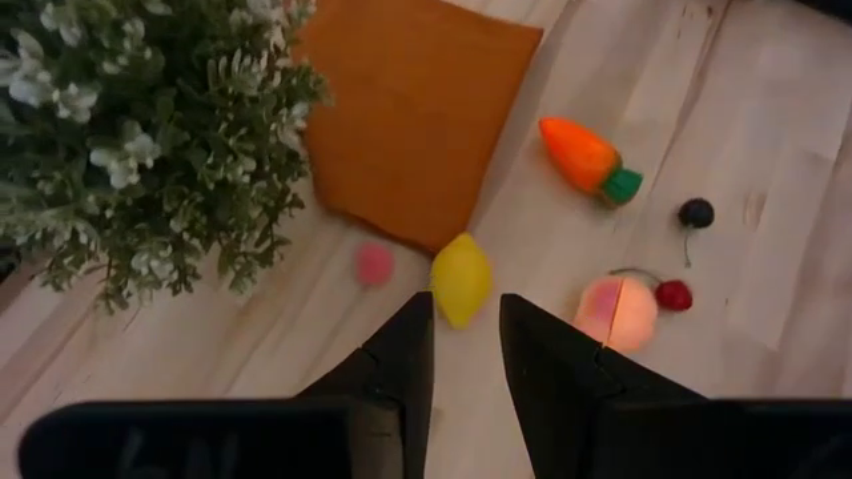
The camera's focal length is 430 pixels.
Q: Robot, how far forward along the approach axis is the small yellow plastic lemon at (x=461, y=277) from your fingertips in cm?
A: roughly 16.7 cm
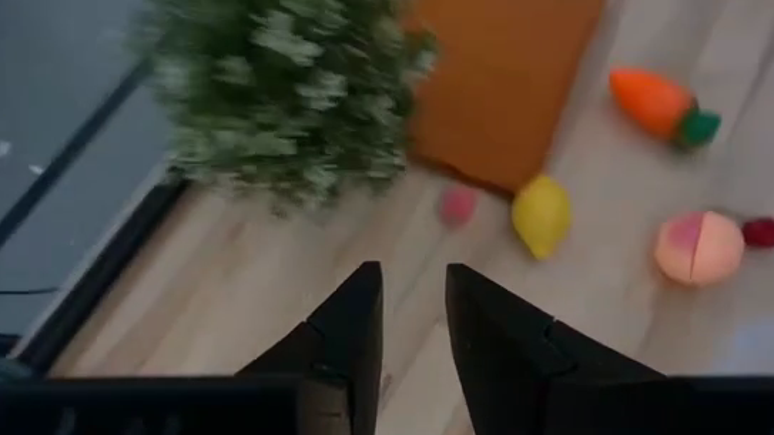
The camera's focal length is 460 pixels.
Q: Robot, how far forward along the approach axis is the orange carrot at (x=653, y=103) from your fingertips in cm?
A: roughly 28.5 cm
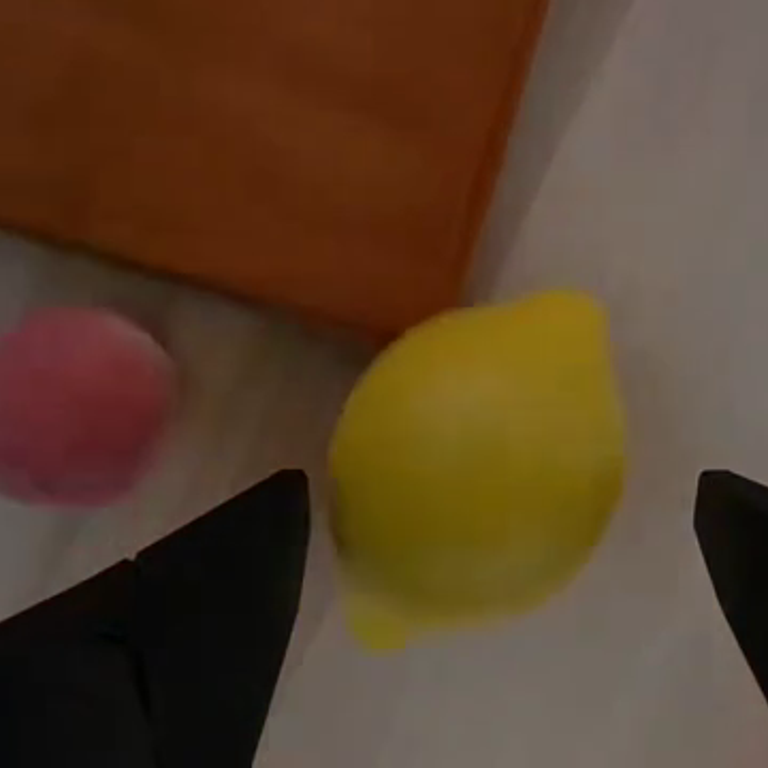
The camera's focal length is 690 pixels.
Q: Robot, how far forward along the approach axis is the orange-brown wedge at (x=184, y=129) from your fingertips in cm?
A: roughly 1.5 cm
